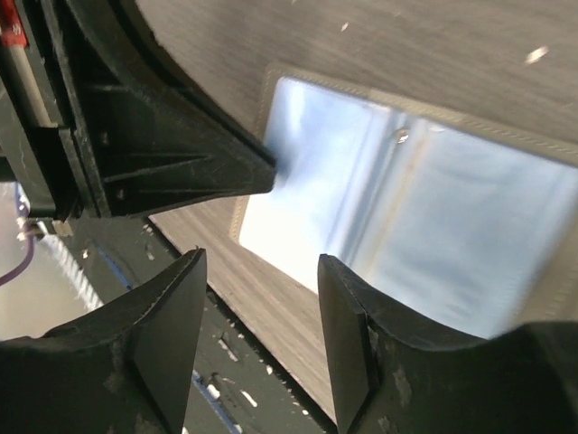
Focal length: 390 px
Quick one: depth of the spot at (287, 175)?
8 in.
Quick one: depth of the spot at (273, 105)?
8 in.
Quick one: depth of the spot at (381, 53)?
7 in.
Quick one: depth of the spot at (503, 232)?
6 in.
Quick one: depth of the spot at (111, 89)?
5 in.
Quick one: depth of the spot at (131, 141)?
6 in.
